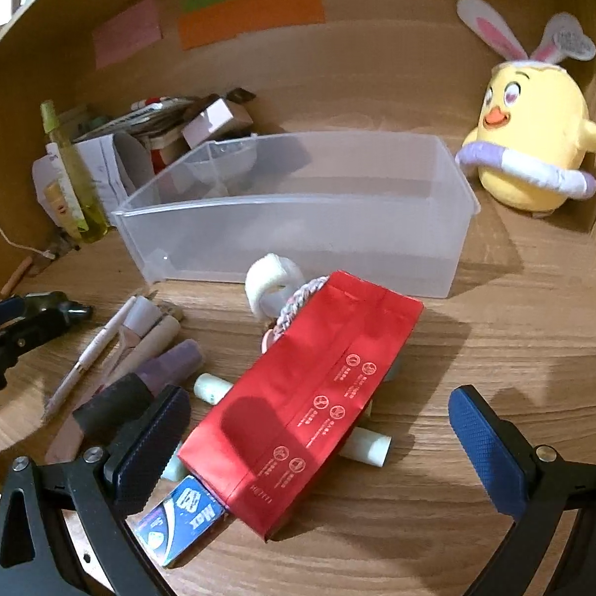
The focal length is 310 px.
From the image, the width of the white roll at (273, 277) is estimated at 39 millimetres.
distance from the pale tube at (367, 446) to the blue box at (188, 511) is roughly 91 millimetres
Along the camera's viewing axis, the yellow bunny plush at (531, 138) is 202 millimetres out.
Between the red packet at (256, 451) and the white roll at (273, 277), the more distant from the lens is the white roll.
